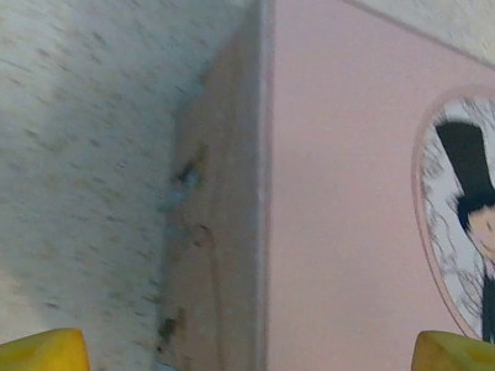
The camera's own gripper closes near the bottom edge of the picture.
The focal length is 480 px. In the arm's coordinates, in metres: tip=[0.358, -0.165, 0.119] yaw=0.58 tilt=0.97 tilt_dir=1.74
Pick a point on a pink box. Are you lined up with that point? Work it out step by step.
Pink box: at (364, 255)
Spot straight below the gripper: (107, 365)
Gap right in the picture ≈ 0.051 m
Gap up in the picture ≈ 0.030 m
Picture right, in the arm's axes = (cos(yaw), sin(yaw)) = (cos(0.58), sin(0.58)) = (0.836, 0.548)
Picture up, in the arm's axes = (-sin(yaw), cos(yaw)) = (-0.548, 0.836)
Move = gap right * picture right + gap up * picture up = 0.051 * (0.836, 0.548) + 0.030 * (-0.548, 0.836) = (0.026, 0.053) m
Goal = tip + move = (0.358, -0.165) + (0.026, 0.053) = (0.384, -0.112) m
Distance to move = sqrt(0.026^2 + 0.053^2) = 0.059 m
Lined up (within 0.02 m)? 0.059 >= 0.02, so no
